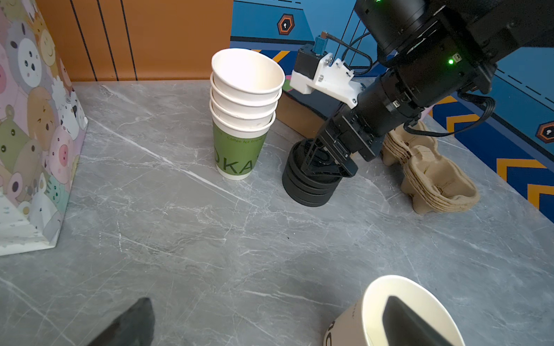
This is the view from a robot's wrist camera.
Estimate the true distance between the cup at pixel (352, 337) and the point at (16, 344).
11.7 inches
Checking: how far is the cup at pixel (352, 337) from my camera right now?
7.8 inches
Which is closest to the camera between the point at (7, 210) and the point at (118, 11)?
The point at (7, 210)
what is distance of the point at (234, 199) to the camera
14.0 inches
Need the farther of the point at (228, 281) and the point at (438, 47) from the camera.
The point at (228, 281)
